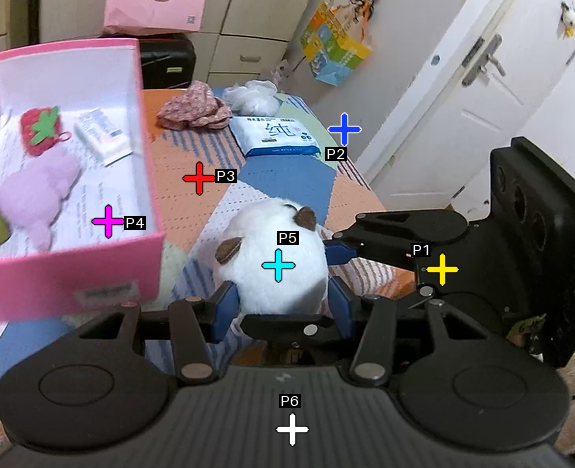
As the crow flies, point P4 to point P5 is 20 cm.
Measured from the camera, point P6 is 4 cm away.
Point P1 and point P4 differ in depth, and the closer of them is point P1.
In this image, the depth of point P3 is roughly 33 cm.
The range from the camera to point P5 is 15 cm.
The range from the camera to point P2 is 101 cm.
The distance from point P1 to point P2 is 95 cm.
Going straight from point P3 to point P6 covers 32 cm.
